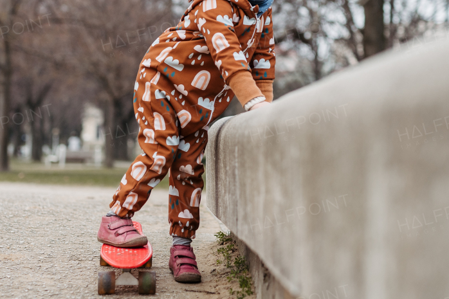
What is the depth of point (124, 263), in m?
2.45
